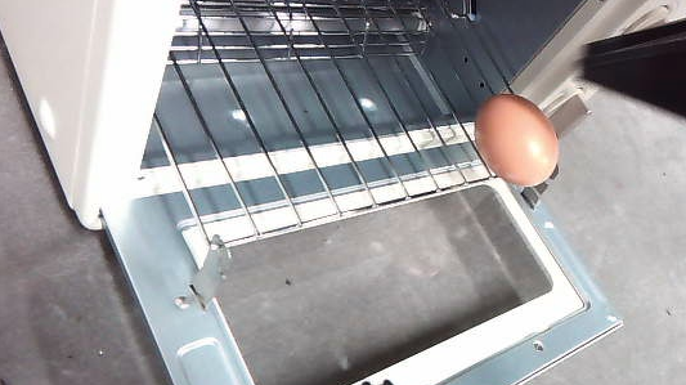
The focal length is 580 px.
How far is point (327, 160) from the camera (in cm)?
36.5
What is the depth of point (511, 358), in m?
0.380
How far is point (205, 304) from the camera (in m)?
0.288
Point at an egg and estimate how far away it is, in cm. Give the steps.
Location: (515, 135)
Edges: (486, 100), (546, 179)
Span in pixels = sqrt((546 - 486)^2 + (179 - 100)^2) = 99 px
Actual span: about 5.6 cm
Distance from the camera = focal length * actual span / span in pixels = 580 * 5.6 / 99 = 32.8 cm
